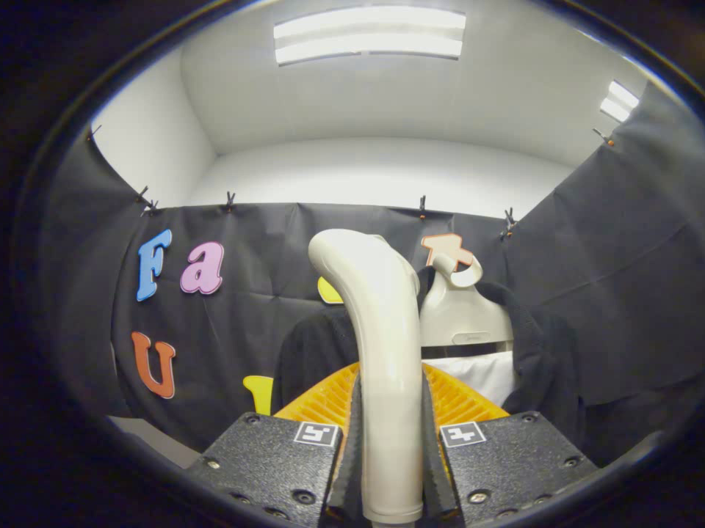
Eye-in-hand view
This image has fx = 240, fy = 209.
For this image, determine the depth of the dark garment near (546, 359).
~0.175 metres
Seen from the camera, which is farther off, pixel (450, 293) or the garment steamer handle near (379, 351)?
Pixel (450, 293)
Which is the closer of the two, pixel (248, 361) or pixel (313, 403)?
Pixel (313, 403)
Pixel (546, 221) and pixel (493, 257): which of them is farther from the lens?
Pixel (493, 257)
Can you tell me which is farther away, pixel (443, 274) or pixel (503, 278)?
Pixel (503, 278)
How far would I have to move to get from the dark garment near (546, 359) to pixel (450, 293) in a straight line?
~0.152 metres
